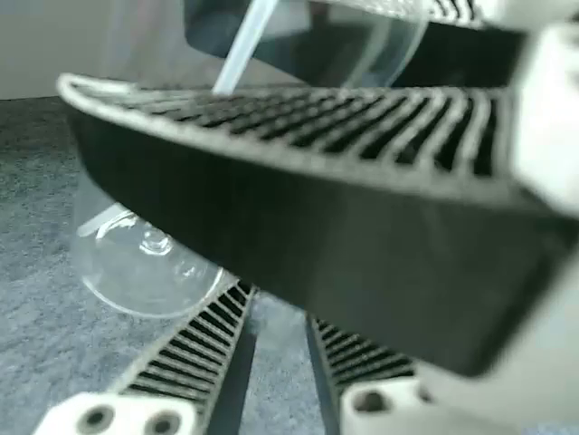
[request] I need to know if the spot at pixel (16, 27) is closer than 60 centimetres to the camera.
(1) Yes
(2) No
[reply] (1) Yes
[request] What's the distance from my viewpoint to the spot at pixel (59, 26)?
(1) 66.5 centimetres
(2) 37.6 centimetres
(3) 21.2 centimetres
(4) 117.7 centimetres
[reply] (2) 37.6 centimetres
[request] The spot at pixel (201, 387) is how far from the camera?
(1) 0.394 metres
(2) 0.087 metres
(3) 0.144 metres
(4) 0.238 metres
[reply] (2) 0.087 metres
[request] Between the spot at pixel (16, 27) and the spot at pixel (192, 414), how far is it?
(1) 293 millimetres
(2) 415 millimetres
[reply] (2) 415 millimetres
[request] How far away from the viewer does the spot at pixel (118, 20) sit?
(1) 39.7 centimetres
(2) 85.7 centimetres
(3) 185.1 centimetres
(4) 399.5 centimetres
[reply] (1) 39.7 centimetres
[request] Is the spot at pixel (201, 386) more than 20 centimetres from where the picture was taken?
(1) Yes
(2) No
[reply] (2) No
